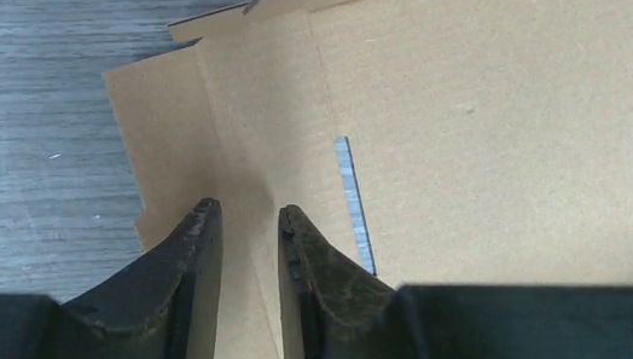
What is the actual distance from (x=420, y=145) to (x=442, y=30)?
0.036 m

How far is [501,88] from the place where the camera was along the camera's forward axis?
172mm

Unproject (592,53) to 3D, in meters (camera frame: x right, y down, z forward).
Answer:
(0.088, -0.041, 0.177)

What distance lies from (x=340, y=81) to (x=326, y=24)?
17mm

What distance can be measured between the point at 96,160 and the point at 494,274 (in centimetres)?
13.8

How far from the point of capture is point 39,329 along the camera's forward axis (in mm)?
32

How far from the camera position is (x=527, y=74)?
0.173 metres

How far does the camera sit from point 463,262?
18.6cm

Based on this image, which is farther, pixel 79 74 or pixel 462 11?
pixel 462 11

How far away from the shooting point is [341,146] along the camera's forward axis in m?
0.164

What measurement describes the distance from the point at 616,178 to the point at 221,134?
0.137 meters

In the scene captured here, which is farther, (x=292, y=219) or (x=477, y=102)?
(x=477, y=102)

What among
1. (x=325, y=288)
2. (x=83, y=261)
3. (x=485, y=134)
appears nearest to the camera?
(x=325, y=288)

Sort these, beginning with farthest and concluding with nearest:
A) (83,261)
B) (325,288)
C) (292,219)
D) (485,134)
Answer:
(485,134), (83,261), (292,219), (325,288)

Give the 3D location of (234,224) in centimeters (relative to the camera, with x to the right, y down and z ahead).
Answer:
(-2.6, 1.4, 16.1)

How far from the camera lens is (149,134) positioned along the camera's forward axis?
0.148 meters

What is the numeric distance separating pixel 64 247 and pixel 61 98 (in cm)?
4.5

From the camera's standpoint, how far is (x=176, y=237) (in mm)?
110

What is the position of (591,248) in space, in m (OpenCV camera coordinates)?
(0.096, 0.024, 0.197)

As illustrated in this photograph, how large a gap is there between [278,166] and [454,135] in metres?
0.058

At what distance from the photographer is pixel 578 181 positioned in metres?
0.188

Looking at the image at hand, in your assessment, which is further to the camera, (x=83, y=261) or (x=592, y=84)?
(x=592, y=84)

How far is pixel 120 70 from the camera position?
0.142 m
